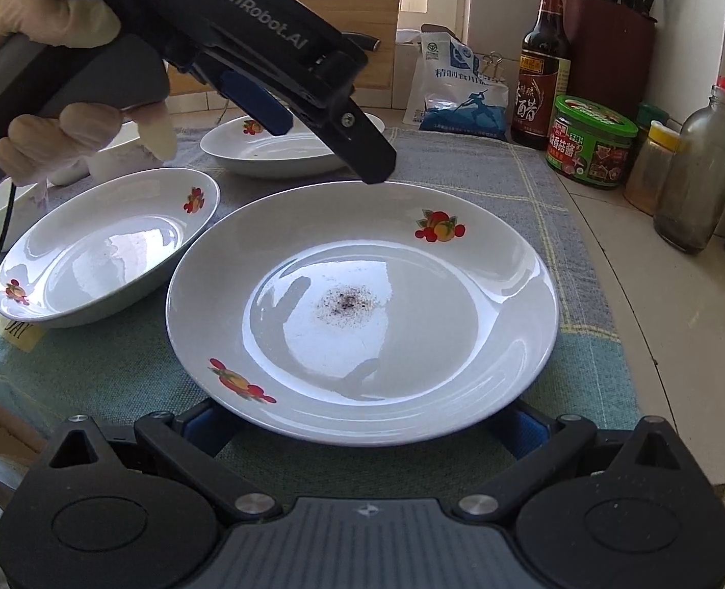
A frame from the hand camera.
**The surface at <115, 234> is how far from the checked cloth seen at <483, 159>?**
36.4 cm

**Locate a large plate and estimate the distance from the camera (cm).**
<360, 313>, 19.1 cm

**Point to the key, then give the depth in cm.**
Not found

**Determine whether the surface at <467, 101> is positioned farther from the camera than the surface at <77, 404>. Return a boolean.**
True

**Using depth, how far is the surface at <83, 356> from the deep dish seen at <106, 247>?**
10.8 cm

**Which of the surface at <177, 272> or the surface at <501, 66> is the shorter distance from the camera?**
The surface at <177, 272>

